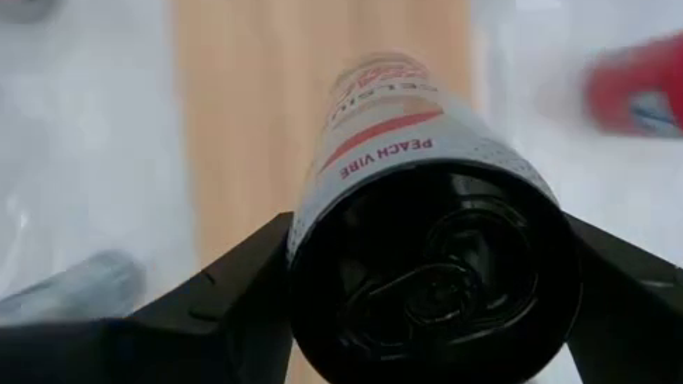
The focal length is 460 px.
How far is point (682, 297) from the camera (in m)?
0.071
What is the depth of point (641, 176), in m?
0.353
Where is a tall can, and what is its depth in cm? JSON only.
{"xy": [434, 272], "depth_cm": 8.5}
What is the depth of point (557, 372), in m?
0.368
